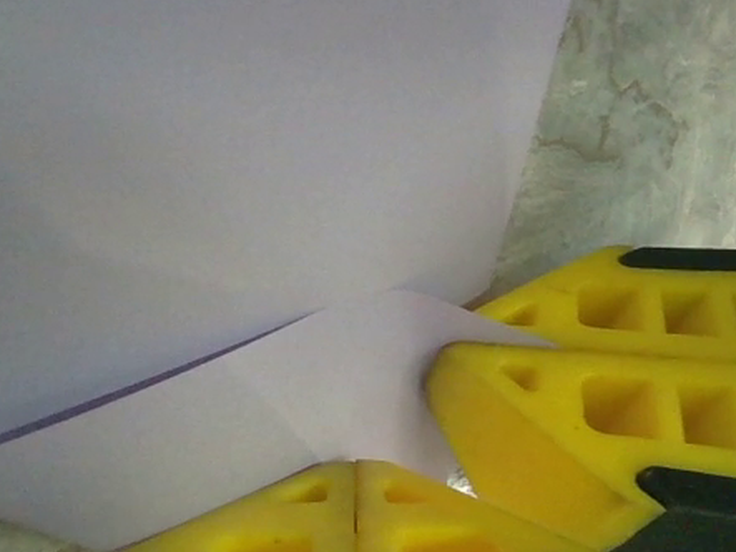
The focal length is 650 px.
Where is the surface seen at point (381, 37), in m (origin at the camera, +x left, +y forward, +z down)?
(-0.002, 0.080, -0.029)

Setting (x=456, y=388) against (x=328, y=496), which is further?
(x=456, y=388)

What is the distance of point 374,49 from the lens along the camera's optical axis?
7.9 cm

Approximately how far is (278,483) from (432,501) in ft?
0.066

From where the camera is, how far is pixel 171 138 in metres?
0.063

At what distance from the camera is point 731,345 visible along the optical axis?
10.1 centimetres

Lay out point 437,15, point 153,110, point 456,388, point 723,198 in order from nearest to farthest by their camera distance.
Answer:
point 153,110 → point 437,15 → point 456,388 → point 723,198

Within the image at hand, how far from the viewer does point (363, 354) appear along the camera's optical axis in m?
0.098

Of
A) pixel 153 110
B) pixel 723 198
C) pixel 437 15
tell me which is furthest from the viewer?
pixel 723 198

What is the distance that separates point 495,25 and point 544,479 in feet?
0.220

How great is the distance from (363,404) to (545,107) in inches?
2.47

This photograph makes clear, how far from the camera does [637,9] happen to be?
0.133m

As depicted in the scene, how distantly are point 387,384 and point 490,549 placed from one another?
3.7cm

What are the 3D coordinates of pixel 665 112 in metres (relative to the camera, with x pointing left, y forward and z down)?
(-0.076, 0.168, -0.042)

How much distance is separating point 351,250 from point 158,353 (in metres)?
0.031

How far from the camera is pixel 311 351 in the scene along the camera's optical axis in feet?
0.292

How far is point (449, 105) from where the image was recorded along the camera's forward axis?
96mm

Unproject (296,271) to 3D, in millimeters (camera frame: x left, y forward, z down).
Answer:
(9, 83, -1)

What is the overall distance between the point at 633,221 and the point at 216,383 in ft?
0.462

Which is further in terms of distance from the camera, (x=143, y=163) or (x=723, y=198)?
(x=723, y=198)

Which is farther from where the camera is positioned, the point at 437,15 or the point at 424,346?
the point at 424,346

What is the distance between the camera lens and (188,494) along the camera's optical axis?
7.6cm

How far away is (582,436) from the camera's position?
0.091 metres
